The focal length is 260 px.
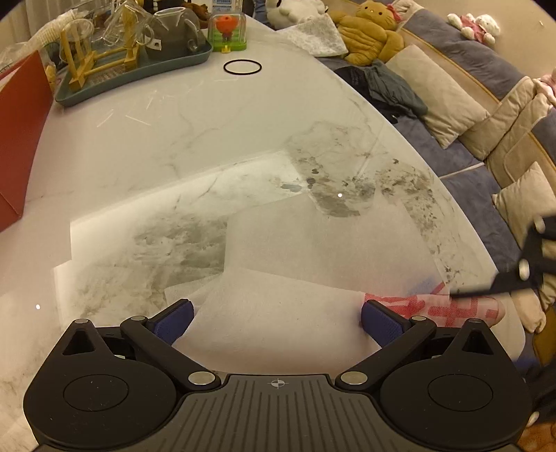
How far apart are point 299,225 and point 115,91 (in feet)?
1.009

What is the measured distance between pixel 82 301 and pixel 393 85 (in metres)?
1.086

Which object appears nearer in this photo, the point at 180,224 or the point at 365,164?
the point at 180,224

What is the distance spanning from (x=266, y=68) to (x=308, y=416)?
0.379m

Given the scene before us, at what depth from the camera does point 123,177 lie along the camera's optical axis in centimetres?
19.1

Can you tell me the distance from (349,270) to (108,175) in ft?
0.714

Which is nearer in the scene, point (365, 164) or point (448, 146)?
point (365, 164)

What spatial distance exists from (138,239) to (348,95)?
298 mm

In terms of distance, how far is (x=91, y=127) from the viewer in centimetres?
21.9

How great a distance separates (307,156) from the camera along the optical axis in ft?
0.739

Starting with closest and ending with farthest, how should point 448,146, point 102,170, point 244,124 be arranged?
point 102,170, point 244,124, point 448,146

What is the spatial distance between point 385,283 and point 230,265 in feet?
0.364

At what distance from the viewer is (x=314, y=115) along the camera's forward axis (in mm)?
258

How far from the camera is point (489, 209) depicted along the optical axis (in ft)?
2.290

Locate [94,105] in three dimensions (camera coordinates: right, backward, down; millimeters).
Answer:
(-236, -238, -176)

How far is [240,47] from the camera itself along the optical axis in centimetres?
32.4

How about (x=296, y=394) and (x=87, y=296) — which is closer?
(x=296, y=394)

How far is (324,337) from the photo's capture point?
15.4cm

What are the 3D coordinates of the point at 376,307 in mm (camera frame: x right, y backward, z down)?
(51, -123, 34)

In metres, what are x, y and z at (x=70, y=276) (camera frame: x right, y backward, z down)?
(-0.154, -0.146, 0.026)

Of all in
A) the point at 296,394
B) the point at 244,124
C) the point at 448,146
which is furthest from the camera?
the point at 448,146

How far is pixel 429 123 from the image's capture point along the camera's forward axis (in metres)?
0.824

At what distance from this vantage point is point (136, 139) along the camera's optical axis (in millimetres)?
214
